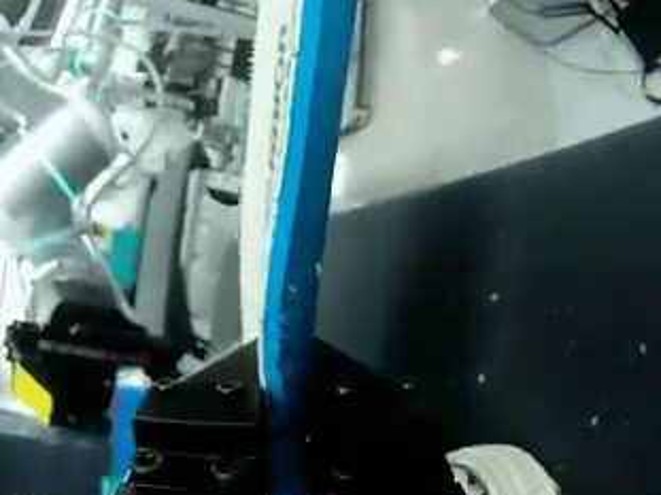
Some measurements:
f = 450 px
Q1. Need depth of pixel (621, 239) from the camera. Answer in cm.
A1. 16.2 centimeters

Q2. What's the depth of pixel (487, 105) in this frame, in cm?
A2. 118.9 centimeters

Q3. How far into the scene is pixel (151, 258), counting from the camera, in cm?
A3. 178.3 centimeters

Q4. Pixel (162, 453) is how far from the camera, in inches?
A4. 3.0 inches

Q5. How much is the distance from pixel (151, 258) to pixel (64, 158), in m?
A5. 1.487 meters

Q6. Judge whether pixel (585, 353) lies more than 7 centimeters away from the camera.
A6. Yes

